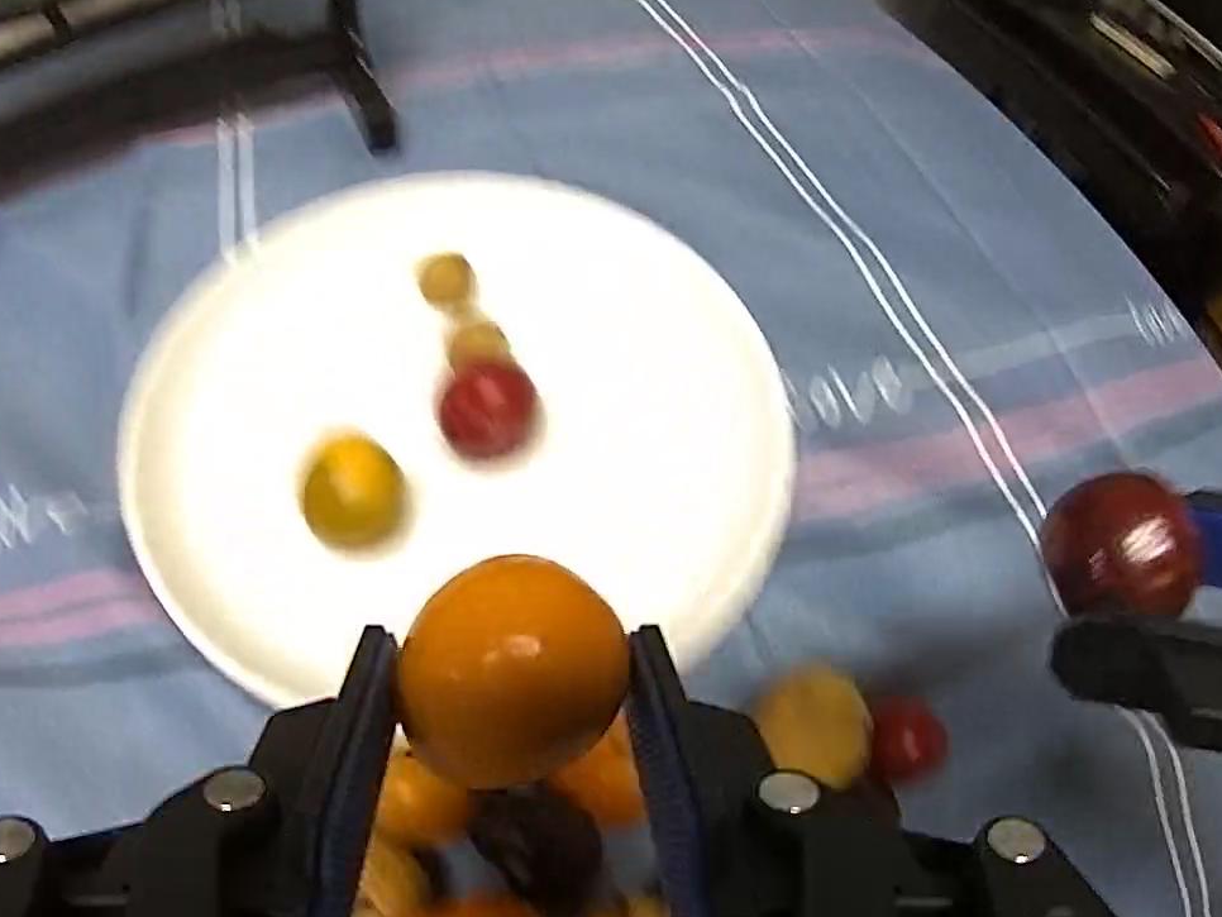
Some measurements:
- Let me know whether the orange fruit at (x=515, y=669) exceeds 20 mm in width. Reply YES or NO.
= YES
- Looking at this photo, is the white plate at (x=635, y=277) or the orange fruit at (x=515, y=669) farther from where the picture was taken?
= white plate
- how far away is the white plate at (x=635, y=277) from the worktop at (x=951, y=252)
(Unit: millimeters) Digits only.
= 191
- Compute the depth of the worktop at (x=951, y=252) in camera coordinates. (Unit: millimeters) Digits only.
= 367
